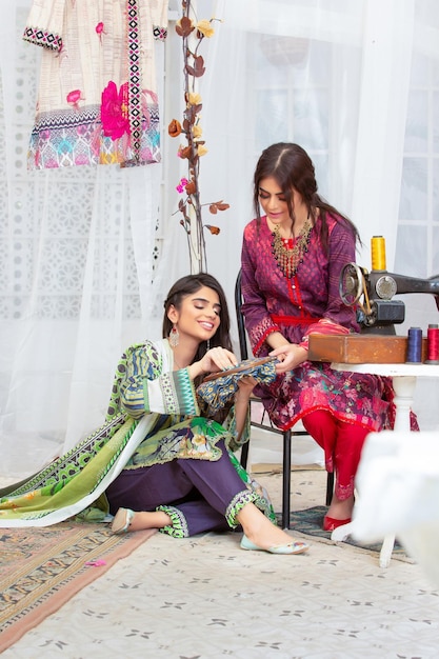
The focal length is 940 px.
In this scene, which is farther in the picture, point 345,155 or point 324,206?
point 345,155

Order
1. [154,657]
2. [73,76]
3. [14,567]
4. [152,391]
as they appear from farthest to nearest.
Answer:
[73,76] > [152,391] > [14,567] > [154,657]

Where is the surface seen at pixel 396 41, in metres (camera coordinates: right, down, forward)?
(0.73, -1.19, 3.89)

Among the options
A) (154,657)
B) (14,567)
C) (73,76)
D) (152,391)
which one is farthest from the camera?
(73,76)

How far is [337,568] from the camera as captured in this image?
2.46 metres

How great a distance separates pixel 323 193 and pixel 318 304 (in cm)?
108

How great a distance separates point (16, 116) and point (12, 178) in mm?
267

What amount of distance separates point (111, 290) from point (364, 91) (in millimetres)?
1341

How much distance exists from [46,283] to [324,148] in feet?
4.35

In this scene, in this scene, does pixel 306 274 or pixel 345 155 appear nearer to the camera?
pixel 306 274

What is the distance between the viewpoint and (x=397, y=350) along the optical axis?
96.4 inches

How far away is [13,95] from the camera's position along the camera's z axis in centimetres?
396

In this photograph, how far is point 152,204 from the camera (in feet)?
13.1

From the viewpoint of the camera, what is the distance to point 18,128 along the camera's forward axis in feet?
13.3

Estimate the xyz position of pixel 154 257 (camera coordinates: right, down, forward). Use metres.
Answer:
(-0.29, -0.32, 4.18)

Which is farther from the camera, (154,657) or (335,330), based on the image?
(335,330)

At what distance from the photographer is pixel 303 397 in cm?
282

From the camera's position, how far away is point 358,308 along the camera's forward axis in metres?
2.58

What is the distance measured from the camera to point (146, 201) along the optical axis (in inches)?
158

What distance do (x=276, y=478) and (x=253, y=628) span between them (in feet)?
6.26

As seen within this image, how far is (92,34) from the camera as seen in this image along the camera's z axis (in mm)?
3850

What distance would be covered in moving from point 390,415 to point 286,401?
0.32 meters

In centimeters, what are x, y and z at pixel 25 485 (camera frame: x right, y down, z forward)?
(-64, 52, 311)
